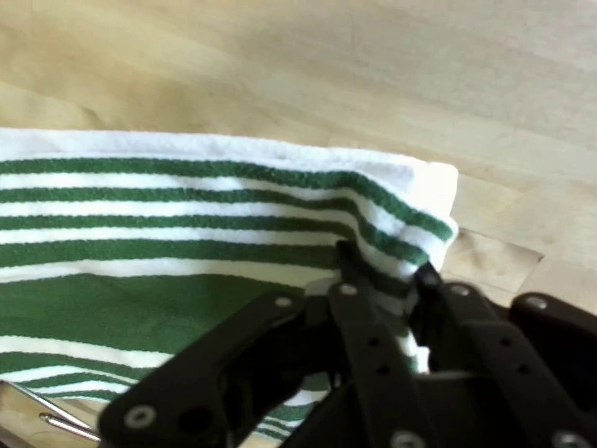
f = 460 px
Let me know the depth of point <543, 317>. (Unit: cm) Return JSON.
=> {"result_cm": 11.5}
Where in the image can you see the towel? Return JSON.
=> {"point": [76, 312]}
